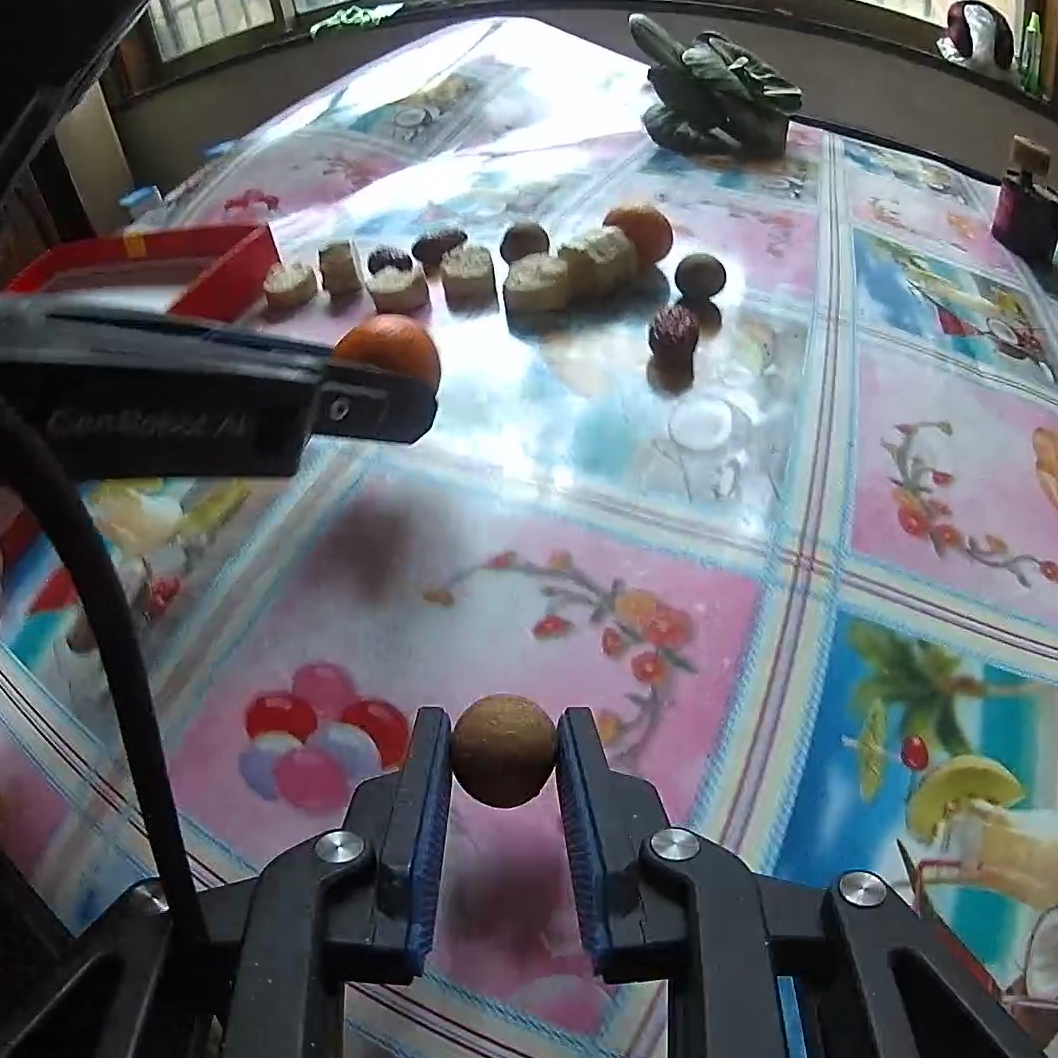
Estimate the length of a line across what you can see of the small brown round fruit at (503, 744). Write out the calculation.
Actual size ≈ 2.3 cm
Edges: (500, 809), (506, 694)
Apparent size = √((506 − 500)² + (809 − 694)²) = 115 px
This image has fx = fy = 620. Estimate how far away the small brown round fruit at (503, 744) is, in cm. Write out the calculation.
Distance from the camera = focal length × actual size / apparent size = 620 × 2.3 / 115 = 12.4 cm
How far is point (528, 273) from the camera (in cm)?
24.6
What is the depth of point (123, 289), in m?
0.33
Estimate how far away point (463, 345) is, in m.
0.24
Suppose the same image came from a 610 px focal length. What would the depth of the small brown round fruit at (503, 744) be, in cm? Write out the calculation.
Distance from the camera = focal length × actual size / apparent size = 610 × 2.3 / 115 = 12.2 cm
